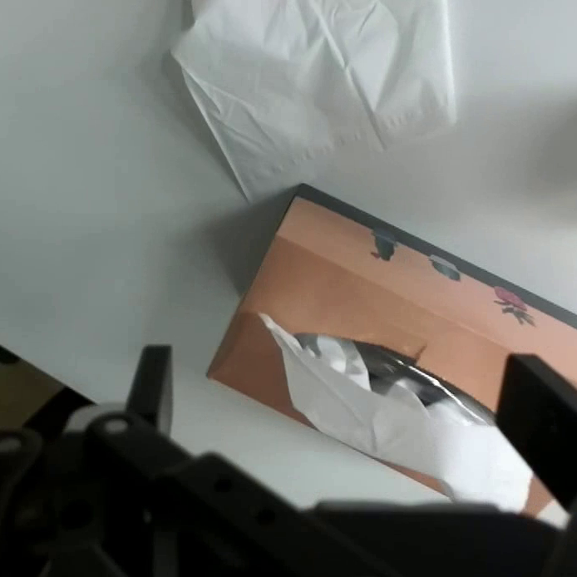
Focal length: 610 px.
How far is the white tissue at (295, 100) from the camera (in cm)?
41.5
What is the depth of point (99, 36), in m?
0.454
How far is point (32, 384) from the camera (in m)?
1.616
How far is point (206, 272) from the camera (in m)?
0.519
